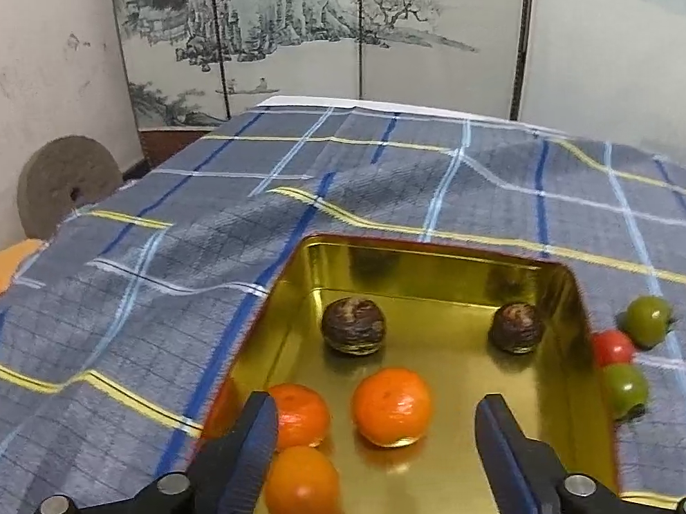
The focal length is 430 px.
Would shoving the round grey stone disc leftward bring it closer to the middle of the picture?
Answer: no
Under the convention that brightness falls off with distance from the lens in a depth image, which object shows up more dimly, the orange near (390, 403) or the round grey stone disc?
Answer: the round grey stone disc
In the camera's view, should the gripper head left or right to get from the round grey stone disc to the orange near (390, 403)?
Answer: right
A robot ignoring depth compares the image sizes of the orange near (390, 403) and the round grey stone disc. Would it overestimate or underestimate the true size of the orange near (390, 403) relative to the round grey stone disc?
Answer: overestimate
